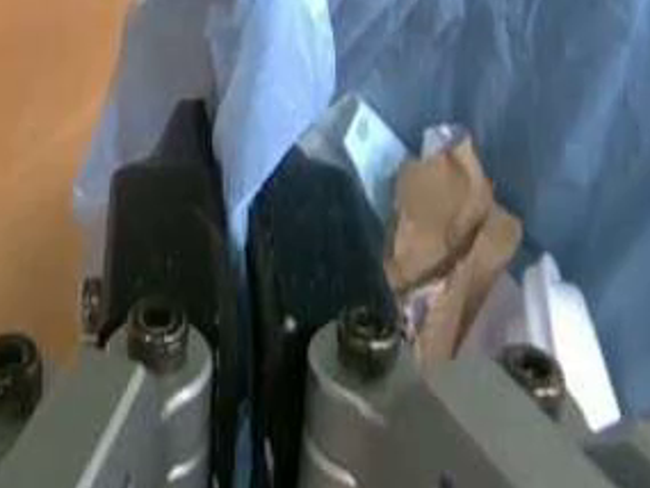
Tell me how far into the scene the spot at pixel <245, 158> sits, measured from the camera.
I'd estimate 11.0 cm.

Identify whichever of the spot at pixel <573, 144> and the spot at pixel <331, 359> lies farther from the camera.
The spot at pixel <573, 144> lies farther out.

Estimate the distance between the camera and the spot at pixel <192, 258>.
The camera is 10.0 cm from the spot at pixel <192, 258>.

